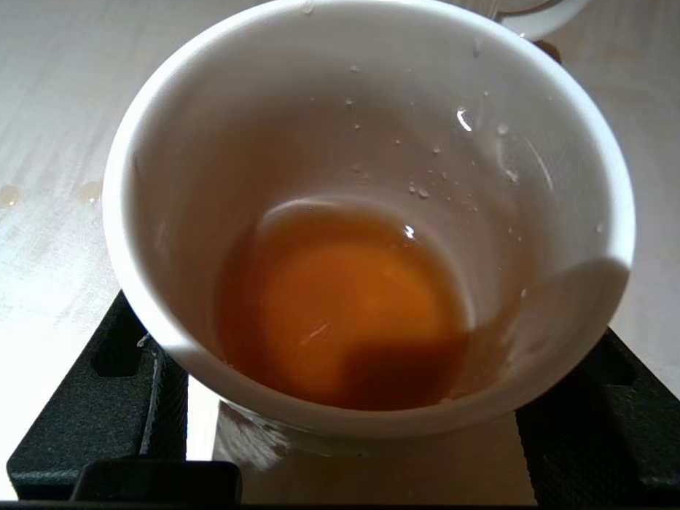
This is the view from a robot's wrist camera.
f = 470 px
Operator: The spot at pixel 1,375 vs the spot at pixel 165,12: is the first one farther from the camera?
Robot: no
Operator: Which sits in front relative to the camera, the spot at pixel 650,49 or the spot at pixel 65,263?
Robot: the spot at pixel 65,263
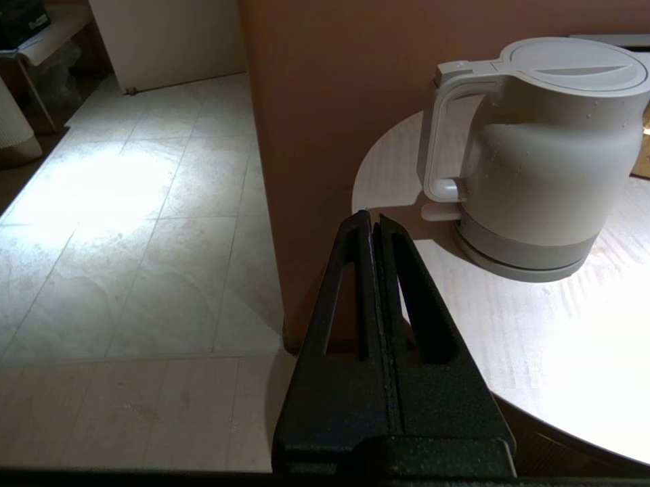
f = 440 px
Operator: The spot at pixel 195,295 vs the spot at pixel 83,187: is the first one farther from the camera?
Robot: no
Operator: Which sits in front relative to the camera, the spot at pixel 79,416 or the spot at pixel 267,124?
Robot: the spot at pixel 267,124
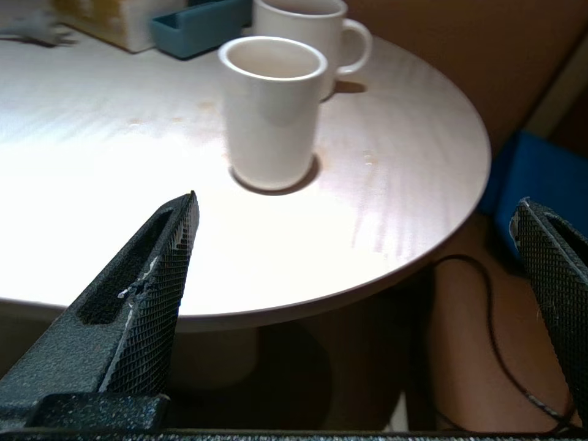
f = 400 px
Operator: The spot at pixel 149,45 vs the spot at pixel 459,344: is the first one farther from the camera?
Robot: no
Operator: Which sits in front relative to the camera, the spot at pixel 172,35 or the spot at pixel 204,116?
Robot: the spot at pixel 204,116
